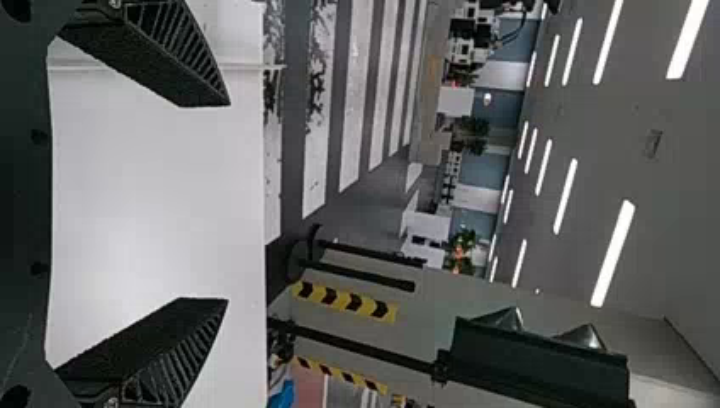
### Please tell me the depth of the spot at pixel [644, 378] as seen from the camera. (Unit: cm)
210.9 cm, roughly.

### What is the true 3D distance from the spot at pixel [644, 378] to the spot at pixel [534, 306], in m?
That's roughly 0.748 m.

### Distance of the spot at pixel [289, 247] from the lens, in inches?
102.5 in or so.

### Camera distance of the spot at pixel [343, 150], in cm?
It's 330.9 cm away.

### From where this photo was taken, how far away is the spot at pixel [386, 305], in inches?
It's about 100.4 in away.

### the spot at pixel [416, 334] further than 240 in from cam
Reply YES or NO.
NO

